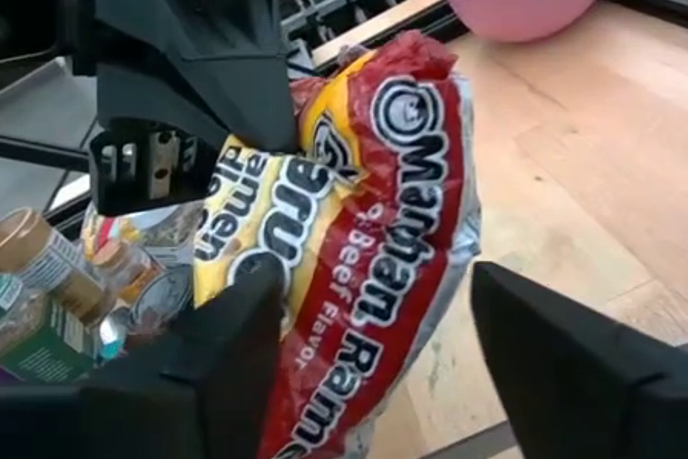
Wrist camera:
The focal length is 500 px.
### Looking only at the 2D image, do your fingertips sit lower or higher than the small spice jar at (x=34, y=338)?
higher

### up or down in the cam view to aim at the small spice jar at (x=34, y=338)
down

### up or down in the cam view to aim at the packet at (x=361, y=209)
up

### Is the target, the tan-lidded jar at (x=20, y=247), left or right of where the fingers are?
left

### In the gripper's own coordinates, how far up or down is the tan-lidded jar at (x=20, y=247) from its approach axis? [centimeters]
down 12.2

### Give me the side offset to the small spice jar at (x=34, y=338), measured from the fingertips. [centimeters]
left 21.4

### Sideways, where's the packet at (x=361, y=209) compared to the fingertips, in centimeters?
left 0.3

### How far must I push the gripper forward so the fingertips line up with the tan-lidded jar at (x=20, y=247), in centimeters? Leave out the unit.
26.0

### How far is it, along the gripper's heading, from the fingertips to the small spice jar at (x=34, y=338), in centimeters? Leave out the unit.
19.0

